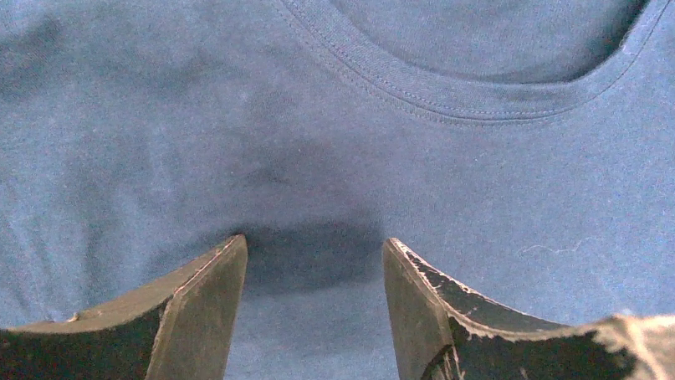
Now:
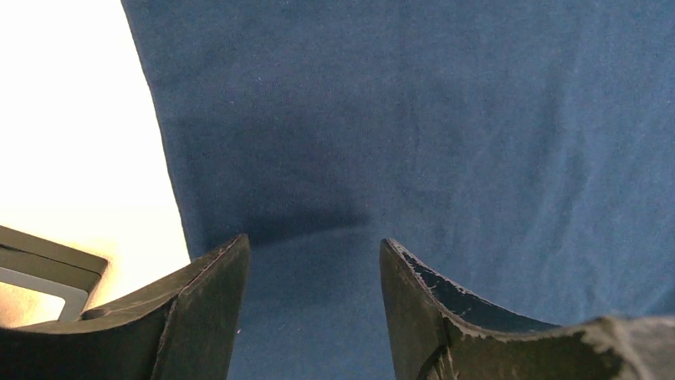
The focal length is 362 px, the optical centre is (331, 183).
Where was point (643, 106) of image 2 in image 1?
out of view
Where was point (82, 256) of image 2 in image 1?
out of view
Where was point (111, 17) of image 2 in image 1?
out of view
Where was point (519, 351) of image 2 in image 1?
on the gripper
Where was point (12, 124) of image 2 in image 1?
out of view
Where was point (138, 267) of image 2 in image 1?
out of view
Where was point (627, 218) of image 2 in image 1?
out of view
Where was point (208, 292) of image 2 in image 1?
on the gripper
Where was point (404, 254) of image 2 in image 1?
on the gripper
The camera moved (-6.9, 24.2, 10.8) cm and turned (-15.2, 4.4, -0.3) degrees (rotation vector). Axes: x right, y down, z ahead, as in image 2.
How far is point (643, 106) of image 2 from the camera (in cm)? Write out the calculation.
Same point in image 1: out of view, so can't triangulate
Depth by eye ≈ 17.1 cm
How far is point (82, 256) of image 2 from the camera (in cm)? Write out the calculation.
Same point in image 1: out of view, so can't triangulate
Depth by eye ≈ 14.6 cm
